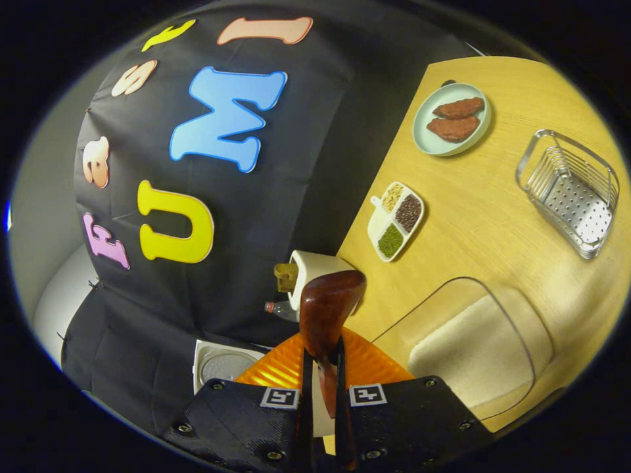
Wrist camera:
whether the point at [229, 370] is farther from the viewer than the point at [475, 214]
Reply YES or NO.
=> YES
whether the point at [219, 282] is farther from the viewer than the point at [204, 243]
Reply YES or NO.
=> YES
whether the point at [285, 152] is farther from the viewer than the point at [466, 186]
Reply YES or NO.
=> YES
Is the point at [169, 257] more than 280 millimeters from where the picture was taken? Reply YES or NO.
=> YES
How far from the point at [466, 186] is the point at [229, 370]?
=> 738 millimeters
